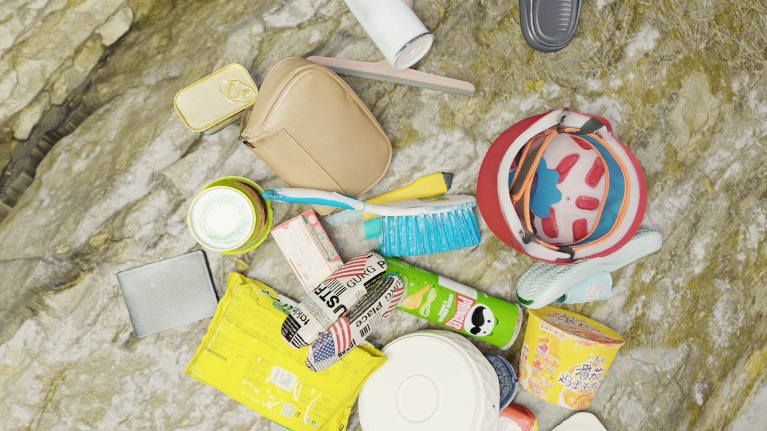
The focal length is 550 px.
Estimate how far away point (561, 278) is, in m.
0.78
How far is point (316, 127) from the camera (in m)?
0.67
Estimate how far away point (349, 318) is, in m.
0.67
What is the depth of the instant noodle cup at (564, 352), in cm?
80.1
